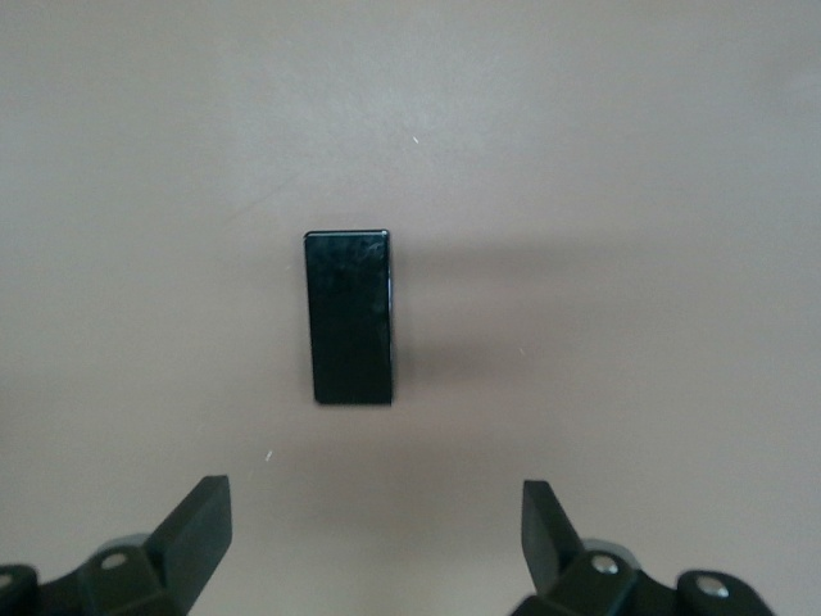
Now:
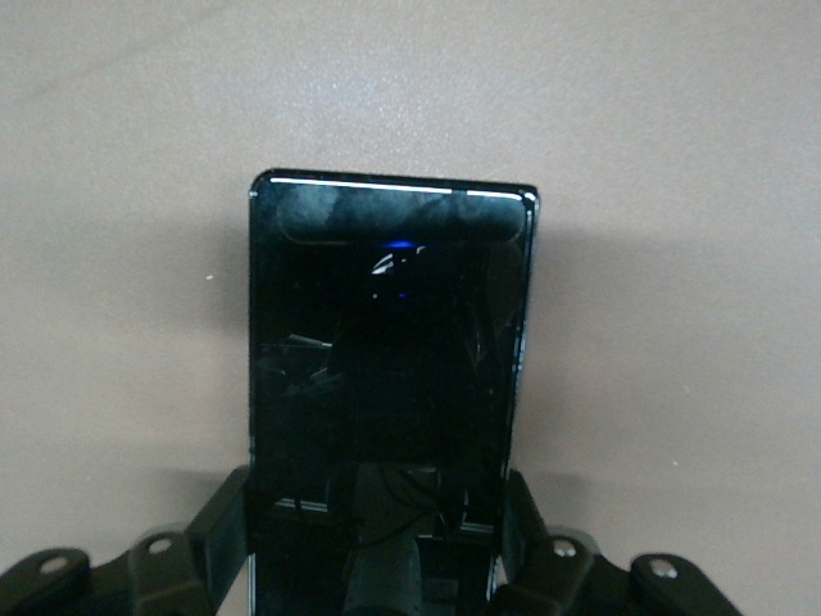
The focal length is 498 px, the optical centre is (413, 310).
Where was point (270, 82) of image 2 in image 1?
[298, 204]
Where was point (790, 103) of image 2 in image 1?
[454, 186]
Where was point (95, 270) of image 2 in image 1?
[252, 269]
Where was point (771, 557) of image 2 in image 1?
[490, 333]
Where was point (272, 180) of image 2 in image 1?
[310, 235]
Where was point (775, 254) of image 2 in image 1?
[462, 231]
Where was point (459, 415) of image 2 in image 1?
[370, 295]
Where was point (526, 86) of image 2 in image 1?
[374, 194]
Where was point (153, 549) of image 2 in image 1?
on the gripper
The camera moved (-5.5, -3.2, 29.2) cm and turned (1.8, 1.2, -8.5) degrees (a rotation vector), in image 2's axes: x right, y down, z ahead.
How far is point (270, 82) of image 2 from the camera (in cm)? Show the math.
Same point in image 1: (298, 204)
Lens distortion: small
Corrected for the turn = (298, 204) rotated by (-1.8, -1.2, 8.5) degrees = (304, 203)
Shift in y = 203 - 82 = 121 px
Pixels from centre = 203 - 310 = -107 px
Depth = (focal length * move down - pixels from centre * move ahead) / shift = (498 * (-3.2) - (-107) * 29.2) / 121 = (-1593.6 - (-3124.4)) / 121 = 1530.8 / 121 = 12.7 cm
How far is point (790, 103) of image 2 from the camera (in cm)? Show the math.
Same point in image 1: (454, 186)
Lens distortion: small
Corrected for the turn = (454, 186) rotated by (-1.8, -1.2, 8.5) degrees = (460, 209)
Shift in x = 460 - 790 = -330 px
Pixels from centre = 460 - 413 = 47 px
Depth = (focal length * move right - pixels from centre * move ahead) / shift = (498 * (-5.5) - 47 * 29.2) / (-330) = (-2739 - 1372.4) / (-330) = -4111.4 / (-330) = 12.5 cm
